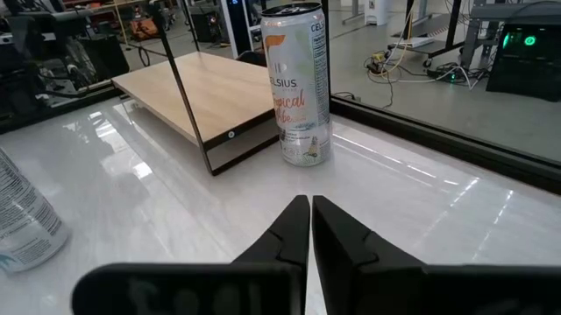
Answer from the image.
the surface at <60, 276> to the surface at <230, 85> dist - 0.31 m
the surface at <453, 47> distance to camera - 2.89 m
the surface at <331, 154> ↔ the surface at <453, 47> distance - 3.27 m
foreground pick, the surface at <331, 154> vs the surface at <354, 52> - the surface at <331, 154>
